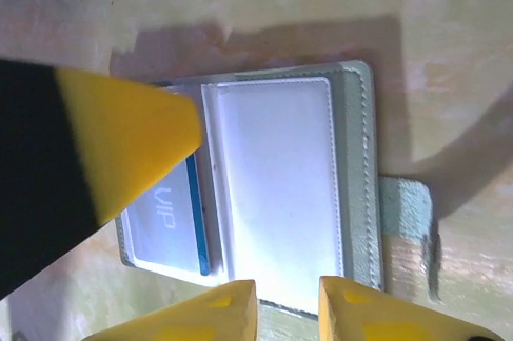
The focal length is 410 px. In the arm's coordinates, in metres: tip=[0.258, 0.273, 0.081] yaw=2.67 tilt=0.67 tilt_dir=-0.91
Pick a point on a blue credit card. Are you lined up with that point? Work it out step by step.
Blue credit card: at (165, 220)
Going straight down, the gripper lands at: (392, 213)
Gap right in the picture ≈ -0.111 m
Gap up in the picture ≈ -0.022 m
Picture right, in the arm's axes = (cos(yaw), sin(yaw)) = (cos(2.67), sin(2.67)) = (-0.891, 0.454)
Picture up, in the arm's axes = (-sin(yaw), cos(yaw)) = (-0.454, -0.891)
Move = gap right × picture right + gap up × picture up = -0.111 × (-0.891, 0.454) + (-0.022) × (-0.454, -0.891) = (0.109, -0.031) m
New position = tip + move = (0.258, 0.273) + (0.109, -0.031) = (0.367, 0.242) m
Length of the move = √(0.109² + (-0.031)²) = 0.113 m
Lined up (within 0.02 m)? 0.113 ≥ 0.02, so no
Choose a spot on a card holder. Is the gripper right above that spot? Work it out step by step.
Card holder: at (282, 173)
Going straight down, the gripper lands at: (392, 213)
Gap right in the picture ≈ -0.043 m
Gap up in the picture ≈ 0.011 m
Picture right, in the arm's axes = (cos(yaw), sin(yaw)) = (cos(2.67), sin(2.67)) = (-0.891, 0.454)
Picture up, in the arm's axes = (-sin(yaw), cos(yaw)) = (-0.454, -0.891)
Move = gap right × picture right + gap up × picture up = -0.043 × (-0.891, 0.454) + 0.011 × (-0.454, -0.891) = (0.033, -0.029) m
New position = tip + move = (0.258, 0.273) + (0.033, -0.029) = (0.291, 0.244) m
Length of the move = √(0.033² + (-0.029)²) = 0.044 m
Lined up (within 0.02 m)? 0.044 ≥ 0.02, so no
